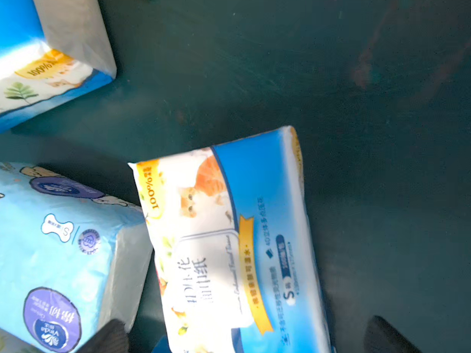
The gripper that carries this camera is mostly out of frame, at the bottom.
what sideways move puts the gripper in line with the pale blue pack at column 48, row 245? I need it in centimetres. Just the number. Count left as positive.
+12.6
